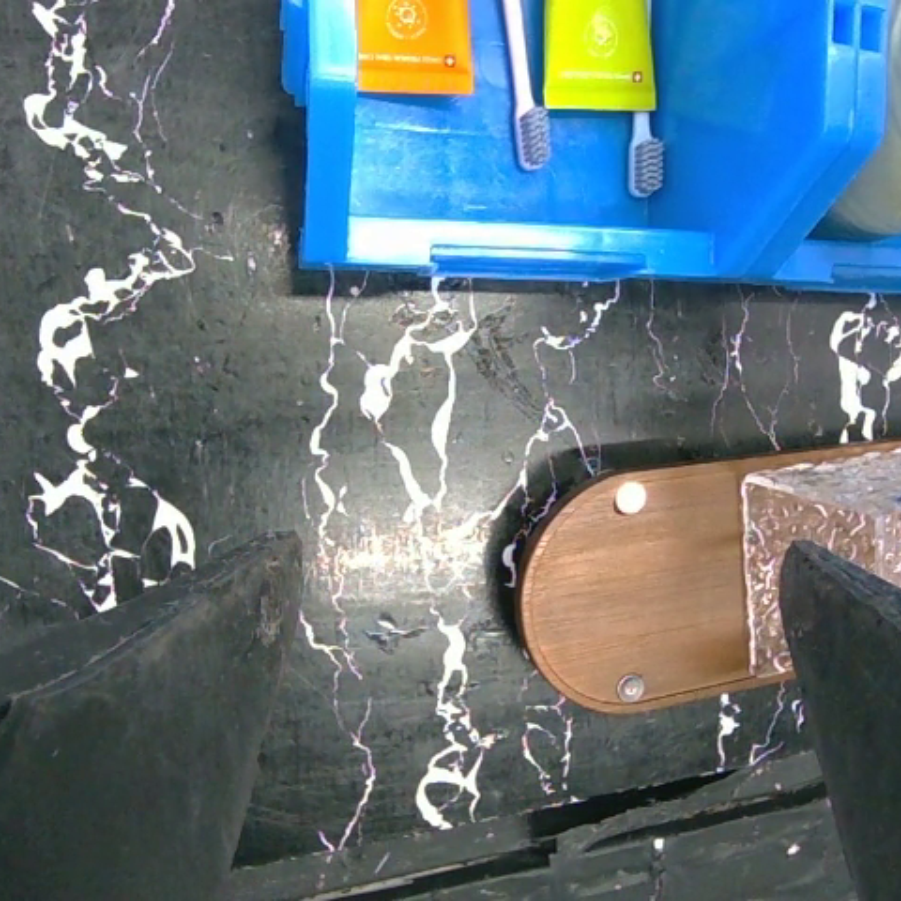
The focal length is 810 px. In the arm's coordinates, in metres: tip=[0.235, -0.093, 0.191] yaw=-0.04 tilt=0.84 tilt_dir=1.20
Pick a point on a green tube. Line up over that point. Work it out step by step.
Green tube: pixel (595, 42)
Where the gripper would land: (387, 460)
Offset right in the image: about 0.075 m
Offset up in the image: about 0.157 m
Image right, in the arm's axes = (cos(yaw), sin(yaw)) = (cos(-0.04), sin(-0.04)) = (0.999, -0.040)
Image up, in the arm's axes = (-sin(yaw), cos(yaw)) = (0.040, 0.999)
Move = offset right * image right + offset up * image up = 0.075 * (0.999, -0.040) + 0.157 * (0.040, 0.999) = (0.081, 0.154) m
Goal = tip + move = (0.235, -0.093) + (0.081, 0.154) = (0.316, 0.061) m
Length of the move = sqrt(0.081^2 + 0.154^2) = 0.174 m
Lined up before the move (within 0.02 m)? 0.174 >= 0.02, so no
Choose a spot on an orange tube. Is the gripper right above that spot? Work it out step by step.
Orange tube: pixel (413, 57)
Where the gripper would land: (387, 460)
Offset right in the image: about 0.007 m
Offset up in the image: about 0.143 m
Image right, in the arm's axes = (cos(yaw), sin(yaw)) = (cos(-0.04), sin(-0.04)) = (0.999, -0.040)
Image up, in the arm's axes = (-sin(yaw), cos(yaw)) = (0.040, 0.999)
Move = offset right * image right + offset up * image up = 0.007 * (0.999, -0.040) + 0.143 * (0.040, 0.999) = (0.013, 0.143) m
Goal = tip + move = (0.235, -0.093) + (0.013, 0.143) = (0.248, 0.050) m
Length of the move = sqrt(0.013^2 + 0.143^2) = 0.144 m
Lined up (within 0.02 m)? 0.144 >= 0.02, so no
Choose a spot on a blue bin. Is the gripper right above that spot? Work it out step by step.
Blue bin: pixel (445, 201)
Where the gripper would land: (387, 460)
Offset right in the image: about 0.022 m
Offset up in the image: about 0.098 m
Image right, in the arm's axes = (cos(yaw), sin(yaw)) = (cos(-0.04), sin(-0.04)) = (0.999, -0.040)
Image up, in the arm's axes = (-sin(yaw), cos(yaw)) = (0.040, 0.999)
Move = offset right * image right + offset up * image up = 0.022 * (0.999, -0.040) + 0.098 * (0.040, 0.999) = (0.026, 0.097) m
Goal = tip + move = (0.235, -0.093) + (0.026, 0.097) = (0.261, 0.004) m
Length of the move = sqrt(0.026^2 + 0.097^2) = 0.100 m
Lined up (within 0.02 m)? 0.100 >= 0.02, so no
